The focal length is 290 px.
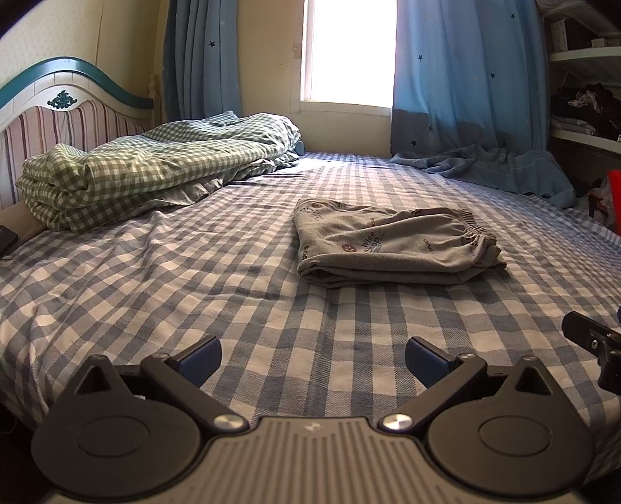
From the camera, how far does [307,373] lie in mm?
186

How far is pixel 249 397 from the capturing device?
17.0 cm

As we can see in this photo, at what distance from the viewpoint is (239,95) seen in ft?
4.368

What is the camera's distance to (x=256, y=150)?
797mm

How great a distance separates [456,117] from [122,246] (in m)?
1.601

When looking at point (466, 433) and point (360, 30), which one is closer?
point (466, 433)

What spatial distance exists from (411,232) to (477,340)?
18.9cm

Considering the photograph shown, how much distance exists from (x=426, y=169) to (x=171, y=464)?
127.6 cm

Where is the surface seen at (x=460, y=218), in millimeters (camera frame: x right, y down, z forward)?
(229, -78, 408)

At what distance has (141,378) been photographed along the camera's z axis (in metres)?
0.079

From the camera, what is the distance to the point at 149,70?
118.9cm

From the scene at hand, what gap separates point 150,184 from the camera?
1.599 ft

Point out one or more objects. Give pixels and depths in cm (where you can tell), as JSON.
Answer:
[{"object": "folded green checked duvet", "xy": [147, 170], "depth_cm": 48.0}, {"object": "blue checked bed sheet", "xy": [193, 294], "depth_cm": 27.5}, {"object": "striped headboard", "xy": [65, 116]}]

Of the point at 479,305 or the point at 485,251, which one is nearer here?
the point at 479,305

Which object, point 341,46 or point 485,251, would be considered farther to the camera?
point 341,46

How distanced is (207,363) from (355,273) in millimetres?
197

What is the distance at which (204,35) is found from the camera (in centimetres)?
105.0

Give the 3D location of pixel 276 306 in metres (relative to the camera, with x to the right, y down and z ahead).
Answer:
(-0.035, 0.034, 0.262)
